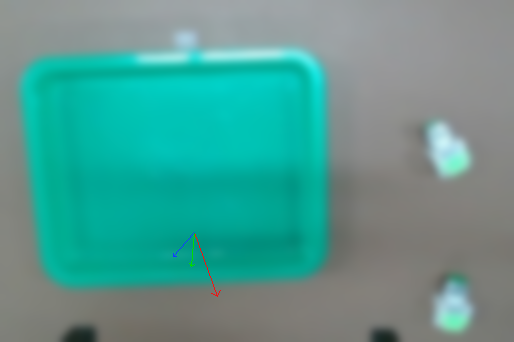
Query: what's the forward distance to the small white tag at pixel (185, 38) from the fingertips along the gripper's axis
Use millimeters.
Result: 380 mm along the approach axis.
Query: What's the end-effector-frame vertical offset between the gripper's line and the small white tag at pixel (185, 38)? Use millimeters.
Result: I'd say 171 mm up.
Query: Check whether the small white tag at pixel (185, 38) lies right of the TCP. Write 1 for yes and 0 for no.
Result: 0
